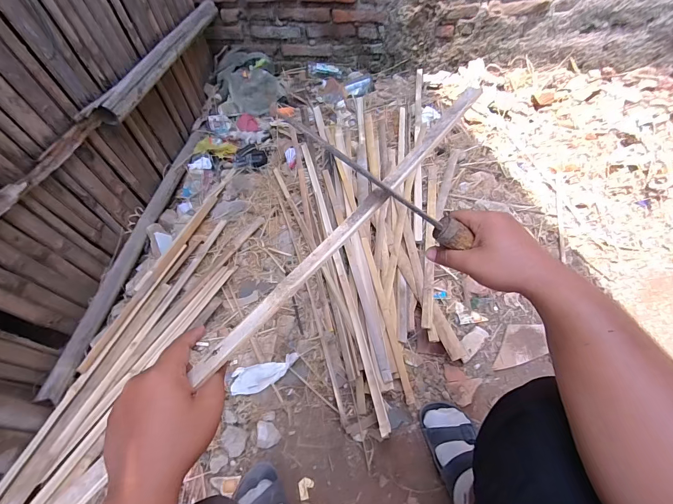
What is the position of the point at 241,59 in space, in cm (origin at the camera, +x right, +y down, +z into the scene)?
(-38.8, -78.9, 136.5)

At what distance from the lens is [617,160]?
100.2 centimetres

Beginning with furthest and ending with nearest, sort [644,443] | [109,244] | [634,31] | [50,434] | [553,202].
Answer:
[634,31] > [553,202] > [109,244] > [50,434] > [644,443]

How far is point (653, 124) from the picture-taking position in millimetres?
1118

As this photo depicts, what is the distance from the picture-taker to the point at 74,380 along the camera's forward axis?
0.72m

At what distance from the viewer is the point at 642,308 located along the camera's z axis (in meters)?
0.80

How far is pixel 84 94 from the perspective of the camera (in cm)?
82.4

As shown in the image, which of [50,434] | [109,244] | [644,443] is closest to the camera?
[644,443]

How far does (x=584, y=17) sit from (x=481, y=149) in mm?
685

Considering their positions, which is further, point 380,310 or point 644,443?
point 380,310

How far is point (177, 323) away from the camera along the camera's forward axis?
2.638ft

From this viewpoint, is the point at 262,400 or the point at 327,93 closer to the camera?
the point at 262,400

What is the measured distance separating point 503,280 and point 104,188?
0.96 metres

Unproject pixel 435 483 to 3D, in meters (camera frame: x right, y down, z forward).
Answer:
(0.195, 0.458, 0.658)

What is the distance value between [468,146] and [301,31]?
32.76 inches

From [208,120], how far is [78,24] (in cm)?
47.8

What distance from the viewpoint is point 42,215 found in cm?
72.5

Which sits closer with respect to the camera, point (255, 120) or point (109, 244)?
point (109, 244)

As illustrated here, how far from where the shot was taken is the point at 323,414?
0.74 metres

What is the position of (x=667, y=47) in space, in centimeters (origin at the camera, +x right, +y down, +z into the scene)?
(125.3, -77.5, 126.2)

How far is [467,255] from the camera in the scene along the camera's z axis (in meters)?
0.36

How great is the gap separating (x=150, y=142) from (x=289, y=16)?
76.5cm

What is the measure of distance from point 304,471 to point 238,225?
2.162 feet
